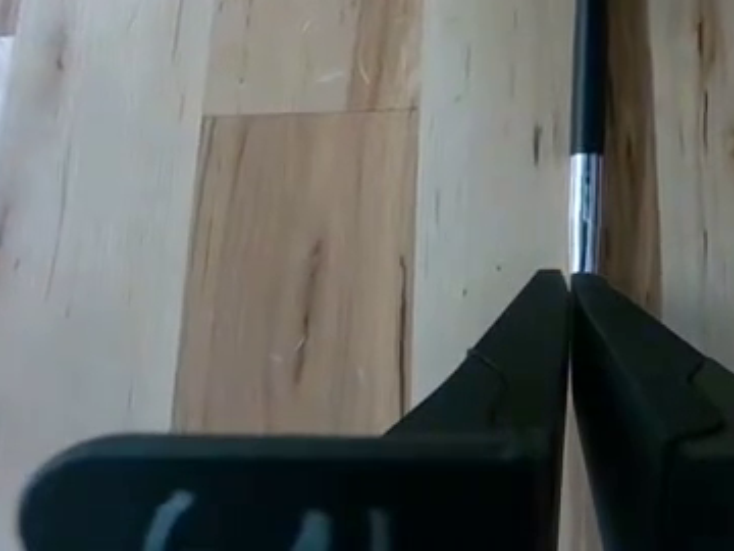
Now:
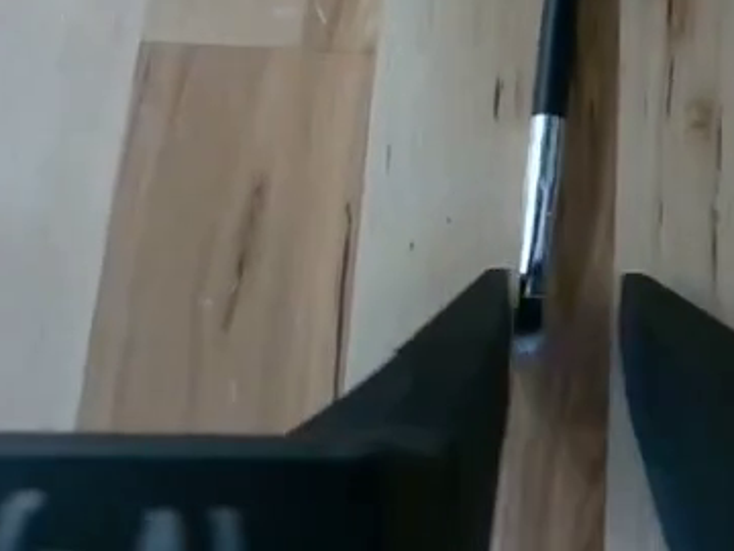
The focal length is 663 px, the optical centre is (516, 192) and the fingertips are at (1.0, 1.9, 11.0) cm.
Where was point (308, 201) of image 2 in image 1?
[364, 255]
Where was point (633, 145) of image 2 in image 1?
[672, 179]
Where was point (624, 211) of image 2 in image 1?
[669, 245]
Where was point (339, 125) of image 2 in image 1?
[388, 181]
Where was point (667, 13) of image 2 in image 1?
[698, 47]
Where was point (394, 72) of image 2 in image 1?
[437, 126]
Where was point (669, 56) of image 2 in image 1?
[702, 89]
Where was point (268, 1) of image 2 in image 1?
[315, 68]
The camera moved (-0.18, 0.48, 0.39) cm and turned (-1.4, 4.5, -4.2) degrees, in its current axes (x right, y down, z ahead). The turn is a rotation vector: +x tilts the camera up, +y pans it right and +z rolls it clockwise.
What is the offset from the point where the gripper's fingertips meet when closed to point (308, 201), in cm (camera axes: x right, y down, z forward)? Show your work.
In image 1: (364, 255)
Lens distortion: small
Corrected for the turn = (364, 255) rotated by (1.4, -4.5, 4.2) degrees = (305, 226)
Shift in y = 226 - 201 = 25 px
Pixels from centre = 226 - 192 = 34 px
Depth = (focal length × move down - pixels from centre × move ahead) / shift = (663 × 0.48 - 34 × 0.39) / 25 = (318.24 - 13.26) / 25 = 304.98 / 25 = 12.2 cm
Right of the camera = (x - centre x) × depth / focal length = (308 - 516) × 12.2 / 663 = -3.8 cm
Down from the camera = (y - centre y) × depth / focal length = (201 - 192) × 12.2 / 663 = 0.2 cm
Offset = (right, down, depth) - fingertips = (-3.8, 0.2, 12.2) - (1.0, 1.9, 11.0) = (-4.8, -1.7, 1.2) cm
Would closing now pinch that exact spot? no
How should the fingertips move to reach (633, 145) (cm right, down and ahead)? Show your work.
In image 1: (672, 179)
Lens distortion: small
Corrected for the turn = (672, 179) rotated by (1.4, -4.5, 4.2) degrees = (619, 173)
Shift in y = 173 - 145 = 28 px
Pixels from centre = 173 - 192 = -19 px
Depth = (focal length × move down - pixels from centre × move ahead) / shift = (663 × 0.48 - (-19) × 0.39) / 28 = (318.24 - (-7.41)) / 28 = 325.65 / 28 = 11.6 cm
Right of the camera = (x - centre x) × depth / focal length = (633 - 516) × 11.6 / 663 = 2.0 cm
Down from the camera = (y - centre y) × depth / focal length = (145 - 192) × 11.6 / 663 = -0.8 cm
Offset = (right, down, depth) - fingertips = (2.0, -0.8, 11.6) - (1.0, 1.9, 11.0) = (1.0, -2.7, 0.6) cm
Would closing now pinch that exact spot? no
